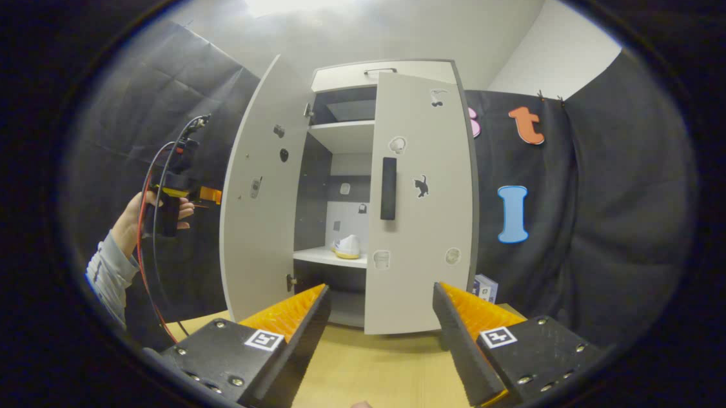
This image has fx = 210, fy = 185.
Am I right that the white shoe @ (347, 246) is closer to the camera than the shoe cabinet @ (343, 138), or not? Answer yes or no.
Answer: Yes
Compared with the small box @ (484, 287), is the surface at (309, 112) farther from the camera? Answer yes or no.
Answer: Yes
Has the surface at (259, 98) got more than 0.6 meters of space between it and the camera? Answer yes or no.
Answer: No
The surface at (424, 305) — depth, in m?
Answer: 0.411 meters or so.
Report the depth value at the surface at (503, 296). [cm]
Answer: Its depth is about 78.8 centimeters.
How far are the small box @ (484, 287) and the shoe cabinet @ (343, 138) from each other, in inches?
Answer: Straight line: 29.6 inches.
